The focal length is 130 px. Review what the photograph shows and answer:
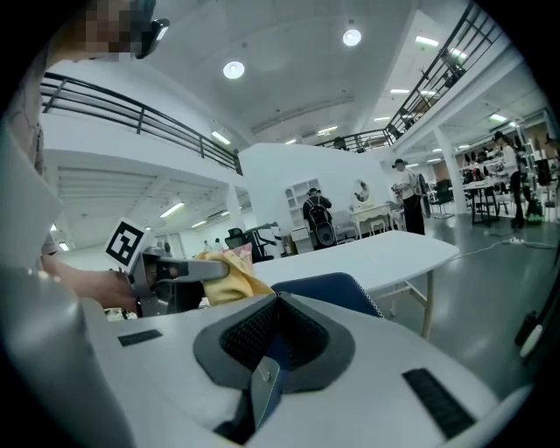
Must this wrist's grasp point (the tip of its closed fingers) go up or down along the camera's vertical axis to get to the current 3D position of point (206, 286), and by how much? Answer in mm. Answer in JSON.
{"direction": "down", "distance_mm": 38}

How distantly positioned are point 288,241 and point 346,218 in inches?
66.39

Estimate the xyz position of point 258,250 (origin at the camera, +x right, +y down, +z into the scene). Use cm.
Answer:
(-44.8, 50.4, 255.7)

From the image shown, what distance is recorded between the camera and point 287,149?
348.3 centimetres

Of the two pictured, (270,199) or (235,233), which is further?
(270,199)

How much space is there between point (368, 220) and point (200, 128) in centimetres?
527.3

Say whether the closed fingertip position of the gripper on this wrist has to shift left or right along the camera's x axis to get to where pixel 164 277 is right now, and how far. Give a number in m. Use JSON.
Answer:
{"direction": "left", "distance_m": 0.150}

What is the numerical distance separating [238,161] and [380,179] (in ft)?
14.432

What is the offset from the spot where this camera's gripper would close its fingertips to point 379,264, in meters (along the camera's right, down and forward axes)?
(0.429, 0.117, 0.371)

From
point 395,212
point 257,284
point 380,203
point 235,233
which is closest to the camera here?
point 257,284

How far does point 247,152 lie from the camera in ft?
12.296

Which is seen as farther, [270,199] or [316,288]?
[270,199]

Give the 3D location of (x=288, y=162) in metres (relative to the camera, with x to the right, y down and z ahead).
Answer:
(0.201, -1.771, 3.485)

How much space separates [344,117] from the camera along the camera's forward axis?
584.2 cm

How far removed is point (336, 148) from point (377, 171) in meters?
2.289

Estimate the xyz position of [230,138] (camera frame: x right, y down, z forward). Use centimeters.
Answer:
(-233.6, -400.4, 522.1)

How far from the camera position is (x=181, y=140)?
214.6cm

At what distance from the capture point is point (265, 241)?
2.627 meters

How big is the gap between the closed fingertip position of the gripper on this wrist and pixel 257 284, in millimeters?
110

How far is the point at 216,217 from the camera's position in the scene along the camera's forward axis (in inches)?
226.18

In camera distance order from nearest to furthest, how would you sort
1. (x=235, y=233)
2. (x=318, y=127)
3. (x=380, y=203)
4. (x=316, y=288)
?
1. (x=316, y=288)
2. (x=235, y=233)
3. (x=380, y=203)
4. (x=318, y=127)

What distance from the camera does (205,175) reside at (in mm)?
2393

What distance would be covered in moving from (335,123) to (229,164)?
6888mm

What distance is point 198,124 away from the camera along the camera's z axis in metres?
2.811

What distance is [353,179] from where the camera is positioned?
3.270m

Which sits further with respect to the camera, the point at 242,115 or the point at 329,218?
the point at 242,115

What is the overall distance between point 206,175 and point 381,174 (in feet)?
15.066
